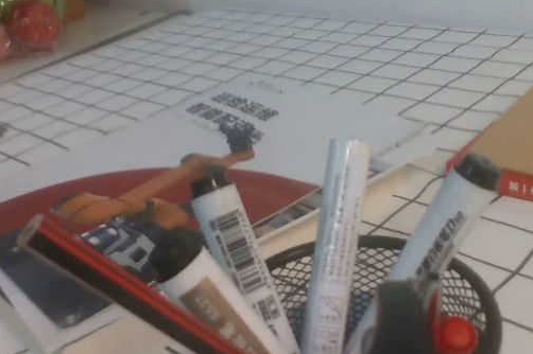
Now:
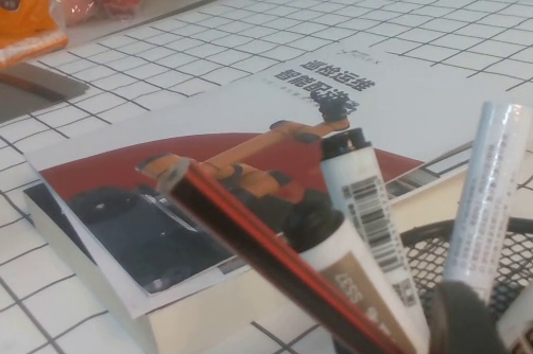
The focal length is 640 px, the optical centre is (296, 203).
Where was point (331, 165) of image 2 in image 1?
[200, 203]
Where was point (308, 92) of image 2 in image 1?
[217, 125]
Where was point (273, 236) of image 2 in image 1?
[125, 273]
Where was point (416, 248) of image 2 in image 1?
[287, 268]
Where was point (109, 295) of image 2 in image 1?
[27, 333]
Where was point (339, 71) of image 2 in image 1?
[246, 102]
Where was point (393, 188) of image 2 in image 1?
[292, 212]
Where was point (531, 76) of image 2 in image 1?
[424, 97]
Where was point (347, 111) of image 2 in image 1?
[253, 141]
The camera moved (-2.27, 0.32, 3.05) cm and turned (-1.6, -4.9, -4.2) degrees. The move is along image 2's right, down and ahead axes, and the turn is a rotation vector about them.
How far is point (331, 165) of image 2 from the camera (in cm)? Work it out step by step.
Same point in image 1: (200, 203)
Lens distortion: small
Without the rotation = (200, 203) rotated by (1.6, 4.9, 4.2) degrees = (256, 180)
Disparity in x = 256 - 331 = -75 px
Pixels from centre = 256 - 296 = -40 px
Depth = (focal length · move right - pixels from centre · move ahead) / disparity = (640 · (-2.27) - (-40) · 3.05) / (-75) = (-1452.8 - (-122)) / (-75) = -1330.8 / (-75) = 17.7 cm
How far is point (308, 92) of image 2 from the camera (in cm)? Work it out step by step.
Same point in image 1: (217, 125)
Lens distortion: small
Without the rotation = (217, 125) rotated by (1.6, 4.9, 4.2) degrees = (278, 104)
Disparity in x = 278 - 308 = -30 px
Pixels from centre = 278 - 296 = -18 px
Depth = (focal length · move right - pixels from centre · move ahead) / disparity = (640 · (-2.27) - (-18) · 3.05) / (-30) = (-1452.8 - (-54.9)) / (-30) = -1397.9 / (-30) = 46.6 cm
